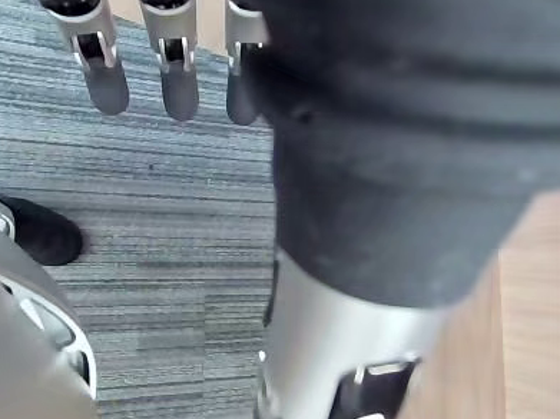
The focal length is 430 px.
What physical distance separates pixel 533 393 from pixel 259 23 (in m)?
0.743

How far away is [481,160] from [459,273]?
21 mm

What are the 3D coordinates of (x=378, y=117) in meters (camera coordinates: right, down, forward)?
(0.011, -0.010, 0.049)

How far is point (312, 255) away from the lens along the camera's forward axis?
6.7cm

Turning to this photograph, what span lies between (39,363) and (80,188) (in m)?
0.469

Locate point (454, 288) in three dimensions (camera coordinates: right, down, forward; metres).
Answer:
(0.026, 0.012, 0.069)

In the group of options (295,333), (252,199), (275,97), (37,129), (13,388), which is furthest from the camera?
(252,199)

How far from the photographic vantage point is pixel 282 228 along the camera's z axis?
2.73 inches

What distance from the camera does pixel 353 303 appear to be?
68 millimetres

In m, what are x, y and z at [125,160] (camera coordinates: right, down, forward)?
(-0.213, -0.067, 0.575)

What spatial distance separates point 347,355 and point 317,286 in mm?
13

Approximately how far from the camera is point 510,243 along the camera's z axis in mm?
727

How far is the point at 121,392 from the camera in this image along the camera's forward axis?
552 millimetres

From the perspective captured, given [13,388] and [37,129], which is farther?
[37,129]

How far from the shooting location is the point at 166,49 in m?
0.163

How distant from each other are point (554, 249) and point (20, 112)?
2.469 ft

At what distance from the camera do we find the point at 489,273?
2.408ft

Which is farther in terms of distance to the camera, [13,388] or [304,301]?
[13,388]

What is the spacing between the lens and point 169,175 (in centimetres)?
60.0

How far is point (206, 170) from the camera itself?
624 mm

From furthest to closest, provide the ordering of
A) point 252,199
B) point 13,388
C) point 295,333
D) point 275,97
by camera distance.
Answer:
point 252,199 > point 13,388 > point 295,333 > point 275,97

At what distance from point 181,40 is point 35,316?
0.366 ft
